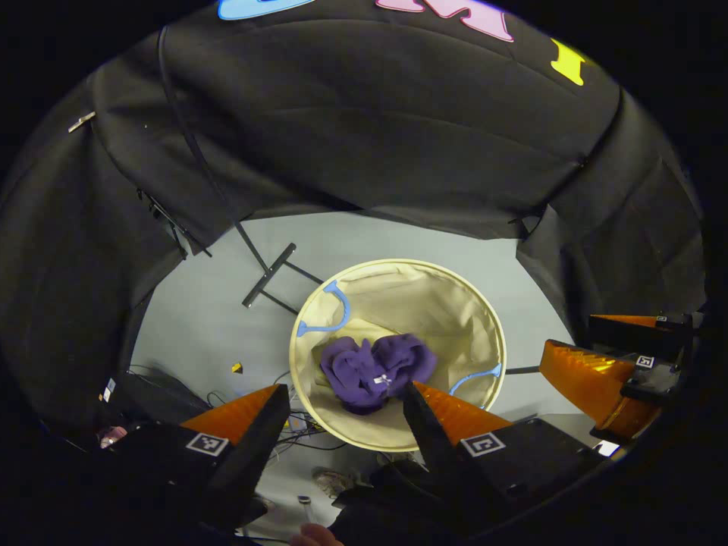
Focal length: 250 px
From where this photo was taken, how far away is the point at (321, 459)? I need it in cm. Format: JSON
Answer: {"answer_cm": 56.1}
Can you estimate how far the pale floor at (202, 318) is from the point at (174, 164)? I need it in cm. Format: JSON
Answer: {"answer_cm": 61.2}
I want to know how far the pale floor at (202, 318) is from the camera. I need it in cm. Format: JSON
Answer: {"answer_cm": 71.6}
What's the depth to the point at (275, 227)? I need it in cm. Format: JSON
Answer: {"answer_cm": 90.1}
